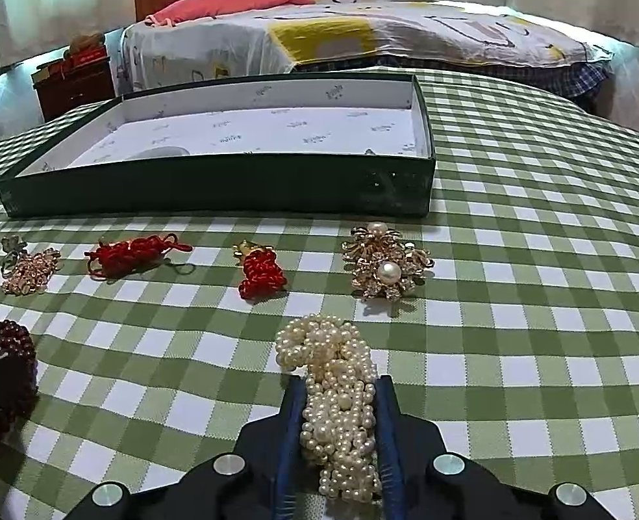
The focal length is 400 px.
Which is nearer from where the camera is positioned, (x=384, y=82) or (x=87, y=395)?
(x=87, y=395)

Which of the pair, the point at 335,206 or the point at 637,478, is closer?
the point at 637,478

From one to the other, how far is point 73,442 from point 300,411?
9.1 cm

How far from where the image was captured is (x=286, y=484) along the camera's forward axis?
71mm

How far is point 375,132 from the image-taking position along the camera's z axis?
0.317 metres

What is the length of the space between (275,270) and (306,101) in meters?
0.266

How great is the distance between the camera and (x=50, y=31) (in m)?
1.711

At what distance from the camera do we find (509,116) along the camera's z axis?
37.5 cm

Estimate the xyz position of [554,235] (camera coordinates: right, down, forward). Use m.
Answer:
(0.132, -0.016, 0.198)

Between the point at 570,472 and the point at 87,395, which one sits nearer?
the point at 570,472

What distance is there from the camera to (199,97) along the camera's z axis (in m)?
0.395

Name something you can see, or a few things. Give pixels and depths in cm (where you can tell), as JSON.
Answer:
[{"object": "green tray", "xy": [217, 190], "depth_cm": 22.2}, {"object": "pearl strand", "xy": [338, 411]}, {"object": "pearl-set brooch", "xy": [389, 268], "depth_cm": 15.8}]

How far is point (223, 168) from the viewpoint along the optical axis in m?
0.211

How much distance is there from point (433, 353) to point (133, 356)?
0.119 metres

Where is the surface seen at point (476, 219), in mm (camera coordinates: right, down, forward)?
(88, -24, 213)

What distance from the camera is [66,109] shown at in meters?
1.818

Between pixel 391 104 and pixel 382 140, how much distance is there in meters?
0.091

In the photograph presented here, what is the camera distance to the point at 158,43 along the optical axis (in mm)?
1280
